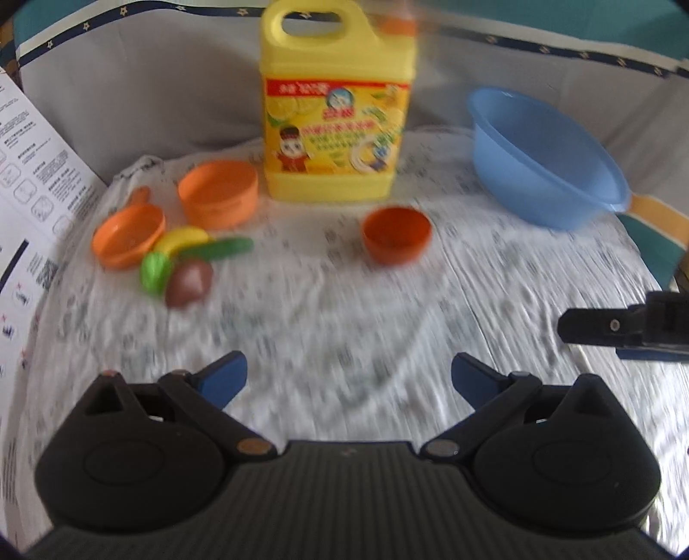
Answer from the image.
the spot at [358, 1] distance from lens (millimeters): 216
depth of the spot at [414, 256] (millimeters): 289
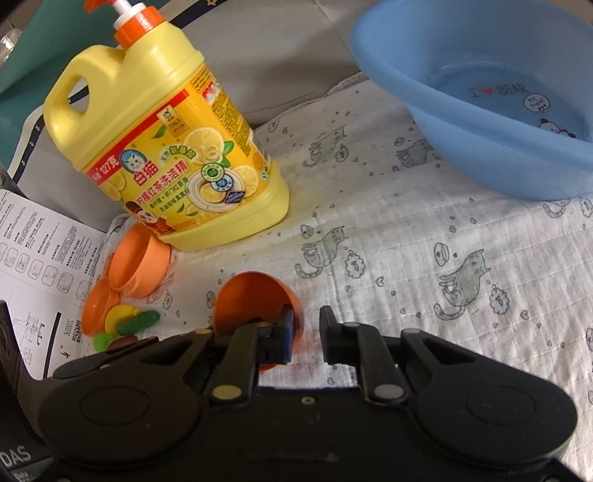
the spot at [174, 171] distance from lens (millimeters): 185
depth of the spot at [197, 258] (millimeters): 271
